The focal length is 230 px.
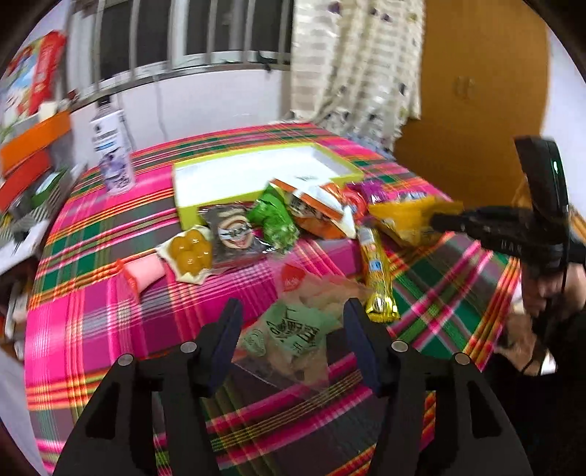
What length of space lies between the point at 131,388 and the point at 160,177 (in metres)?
0.411

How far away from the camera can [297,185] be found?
0.742 feet

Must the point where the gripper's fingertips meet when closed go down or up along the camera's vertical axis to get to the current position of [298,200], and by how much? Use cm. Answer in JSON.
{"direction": "up", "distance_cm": 8.0}

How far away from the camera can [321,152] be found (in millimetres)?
420

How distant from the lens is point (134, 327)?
6.26 inches

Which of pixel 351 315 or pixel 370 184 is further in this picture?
pixel 370 184

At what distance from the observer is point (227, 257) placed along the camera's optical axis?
0.206 meters

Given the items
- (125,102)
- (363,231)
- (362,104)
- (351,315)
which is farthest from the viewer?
(362,104)

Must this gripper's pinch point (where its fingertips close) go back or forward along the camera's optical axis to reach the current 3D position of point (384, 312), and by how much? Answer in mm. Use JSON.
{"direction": "forward", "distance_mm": 50}

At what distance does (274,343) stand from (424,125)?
120.3 cm

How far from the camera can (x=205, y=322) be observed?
17.6 cm

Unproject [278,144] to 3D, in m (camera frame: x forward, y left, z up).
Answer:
(0.513, 0.032, 0.249)

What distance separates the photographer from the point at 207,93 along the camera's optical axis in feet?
2.076

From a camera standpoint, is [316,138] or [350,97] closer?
[316,138]

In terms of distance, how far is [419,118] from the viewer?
0.878 metres

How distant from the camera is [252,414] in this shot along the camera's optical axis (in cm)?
12.5

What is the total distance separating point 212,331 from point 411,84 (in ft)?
4.136

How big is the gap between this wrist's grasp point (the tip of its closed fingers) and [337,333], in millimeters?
75

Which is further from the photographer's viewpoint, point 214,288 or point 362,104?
point 362,104

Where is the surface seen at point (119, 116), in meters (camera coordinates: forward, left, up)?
(0.242, 0.282, 0.212)

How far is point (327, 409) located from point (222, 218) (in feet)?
0.672

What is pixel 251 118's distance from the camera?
30.87 inches

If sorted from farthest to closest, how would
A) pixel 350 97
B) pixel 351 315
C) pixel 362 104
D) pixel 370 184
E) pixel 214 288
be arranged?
pixel 362 104 → pixel 350 97 → pixel 370 184 → pixel 214 288 → pixel 351 315

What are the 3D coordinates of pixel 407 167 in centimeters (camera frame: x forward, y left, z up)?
(104.8, -62.7, 42.0)

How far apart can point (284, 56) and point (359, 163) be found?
2.098 feet

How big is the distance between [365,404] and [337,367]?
0.039 m

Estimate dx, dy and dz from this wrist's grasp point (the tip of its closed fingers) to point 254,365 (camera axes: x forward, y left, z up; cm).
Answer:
(2.2, 2.8, -5.6)
